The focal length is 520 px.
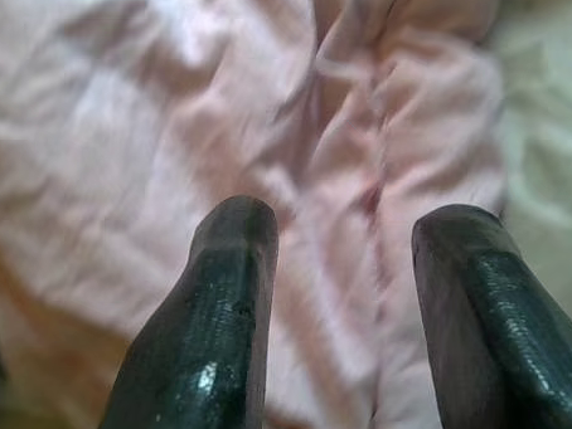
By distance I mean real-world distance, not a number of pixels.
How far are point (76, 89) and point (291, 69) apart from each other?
0.07 meters

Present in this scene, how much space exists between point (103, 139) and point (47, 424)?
10.4 cm

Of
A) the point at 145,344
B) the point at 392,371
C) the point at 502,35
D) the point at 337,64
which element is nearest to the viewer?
the point at 145,344

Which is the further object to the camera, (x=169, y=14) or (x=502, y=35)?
(x=502, y=35)

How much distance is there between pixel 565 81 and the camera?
0.20m

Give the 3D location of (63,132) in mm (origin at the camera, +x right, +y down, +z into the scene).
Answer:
(-60, -22, 137)

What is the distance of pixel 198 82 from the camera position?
0.16 m

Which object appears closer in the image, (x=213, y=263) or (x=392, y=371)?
(x=213, y=263)

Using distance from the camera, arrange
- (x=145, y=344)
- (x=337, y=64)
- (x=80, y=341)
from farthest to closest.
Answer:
(x=337, y=64)
(x=80, y=341)
(x=145, y=344)

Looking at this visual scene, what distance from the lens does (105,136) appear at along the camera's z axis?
0.465ft

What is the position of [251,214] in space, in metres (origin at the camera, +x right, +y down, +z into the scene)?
(-0.007, 0.000, 0.098)

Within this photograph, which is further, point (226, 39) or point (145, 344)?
point (226, 39)

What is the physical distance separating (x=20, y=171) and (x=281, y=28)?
9.4 centimetres

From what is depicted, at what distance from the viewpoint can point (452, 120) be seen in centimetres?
17.7

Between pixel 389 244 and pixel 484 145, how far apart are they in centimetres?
5.3

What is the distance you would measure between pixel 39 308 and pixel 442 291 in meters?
0.10

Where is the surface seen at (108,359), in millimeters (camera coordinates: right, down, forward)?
(-45, 37, 132)

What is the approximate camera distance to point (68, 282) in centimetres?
13.1

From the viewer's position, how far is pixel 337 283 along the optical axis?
15.9 centimetres

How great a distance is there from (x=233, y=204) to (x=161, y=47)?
0.08 m

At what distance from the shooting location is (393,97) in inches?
7.00

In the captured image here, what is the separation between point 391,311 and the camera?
0.519 ft

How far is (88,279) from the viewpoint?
0.13 metres
